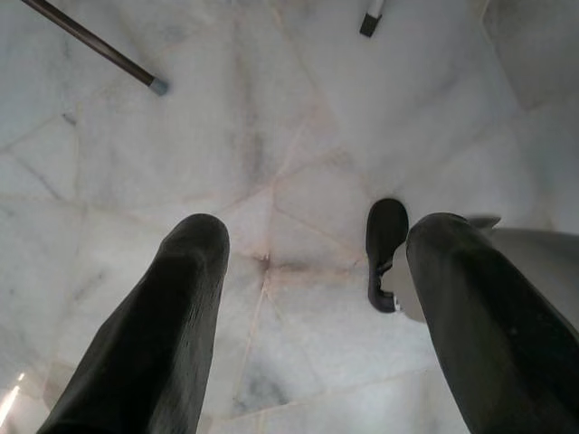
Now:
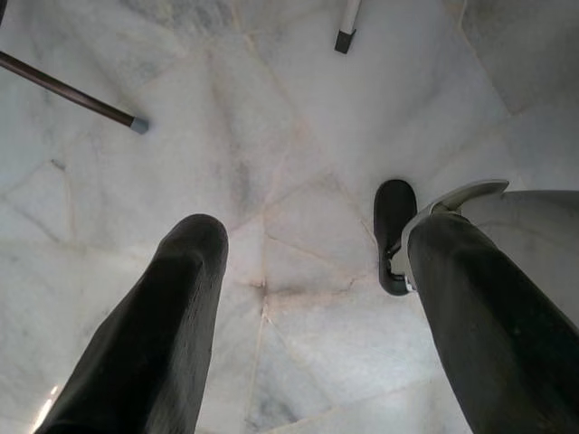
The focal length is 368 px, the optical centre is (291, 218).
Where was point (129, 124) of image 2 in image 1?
[149, 83]
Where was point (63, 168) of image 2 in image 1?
[74, 123]
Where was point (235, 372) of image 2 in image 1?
[228, 348]
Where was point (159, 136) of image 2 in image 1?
[177, 101]
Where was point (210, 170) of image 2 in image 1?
[224, 138]
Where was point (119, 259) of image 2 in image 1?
[121, 221]
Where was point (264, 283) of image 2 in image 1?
[267, 257]
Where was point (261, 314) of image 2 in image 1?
[261, 288]
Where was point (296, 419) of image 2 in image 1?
[286, 401]
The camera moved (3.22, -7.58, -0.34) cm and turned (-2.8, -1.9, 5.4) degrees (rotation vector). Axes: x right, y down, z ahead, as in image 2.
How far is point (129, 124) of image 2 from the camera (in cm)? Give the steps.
In image 1: (149, 83)
Lens distortion: small
Without the rotation = (149, 83) rotated by (2.8, 1.9, -5.4) degrees = (147, 78)
Disparity in y = 78 − 124 = -46 px
Pixels from centre = 78 − 218 = -140 px
Depth = (focal length × move down − pixels from centre × move ahead) / disparity = (368 × (-7.58) − (-140) × (-0.34)) / (-46) = (-2789.44 − 47.6) / (-46) = -2837.04 / (-46) = 61.7 cm
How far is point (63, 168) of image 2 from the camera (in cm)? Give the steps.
In image 1: (74, 123)
Lens distortion: small
Without the rotation = (74, 123) rotated by (2.8, 1.9, -5.4) degrees = (79, 126)
Disparity in y = 126 − 168 = -42 px
Pixels from centre = 126 − 218 = -92 px
Depth = (focal length × move down − pixels from centre × move ahead) / disparity = (368 × (-7.58) − (-92) × (-0.34)) / (-42) = (-2789.44 − 31.28) / (-42) = -2820.72 / (-42) = 67.2 cm
